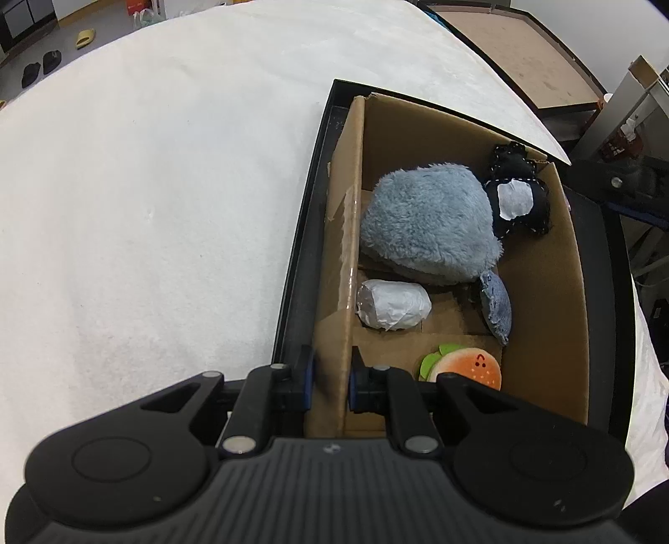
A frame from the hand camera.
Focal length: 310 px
(1) what is distance of the black-and-white plush @ (516, 196) to the camera
Solution: approximately 17.4 cm
(2) Which has the larger depth value, pixel (241, 81) or the cardboard box @ (568, 293)?
Solution: pixel (241, 81)
(3) When you look at this photo, can you tell me which of the two, pixel (382, 441) or pixel (201, 65), is positioned farther away from the camera that took it?
Solution: pixel (201, 65)
(4) If you measured from the camera, how much farther would pixel (333, 52) be than pixel (405, 414)?
Solution: approximately 24.9 cm
